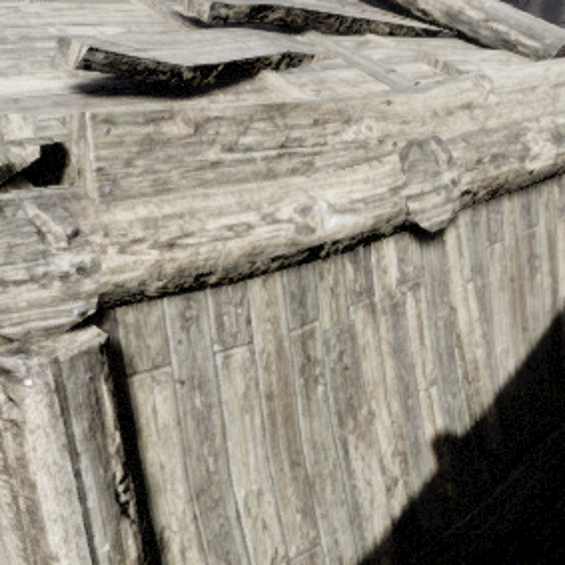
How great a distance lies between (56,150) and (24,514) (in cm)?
163

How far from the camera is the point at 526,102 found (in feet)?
15.8

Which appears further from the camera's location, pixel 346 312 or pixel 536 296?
pixel 536 296

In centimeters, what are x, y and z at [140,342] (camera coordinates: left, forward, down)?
(65, 292, 28)

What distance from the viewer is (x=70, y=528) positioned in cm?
240

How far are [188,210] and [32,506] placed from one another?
143 centimetres

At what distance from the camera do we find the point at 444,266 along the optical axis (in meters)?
4.29

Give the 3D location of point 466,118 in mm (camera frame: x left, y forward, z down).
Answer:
(-1227, 4414, -1077)

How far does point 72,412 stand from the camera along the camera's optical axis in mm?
2409

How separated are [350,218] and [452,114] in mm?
1312

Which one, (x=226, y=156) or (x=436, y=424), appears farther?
(x=436, y=424)

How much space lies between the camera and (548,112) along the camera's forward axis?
16.4 ft

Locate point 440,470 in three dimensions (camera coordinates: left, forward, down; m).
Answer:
(-1.06, 4.19, 1.27)

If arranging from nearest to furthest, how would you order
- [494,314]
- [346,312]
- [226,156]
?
[226,156]
[346,312]
[494,314]

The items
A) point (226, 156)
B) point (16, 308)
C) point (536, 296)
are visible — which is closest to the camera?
point (16, 308)

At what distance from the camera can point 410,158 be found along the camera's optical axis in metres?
3.89

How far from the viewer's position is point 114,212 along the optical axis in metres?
2.81

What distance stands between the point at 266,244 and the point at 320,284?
1.75 ft

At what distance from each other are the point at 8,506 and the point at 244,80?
2.64 metres

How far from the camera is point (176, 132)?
3.02 meters

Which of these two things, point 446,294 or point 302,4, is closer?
point 446,294

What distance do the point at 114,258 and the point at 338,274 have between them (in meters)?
1.41

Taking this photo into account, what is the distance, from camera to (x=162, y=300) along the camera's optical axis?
9.81 feet
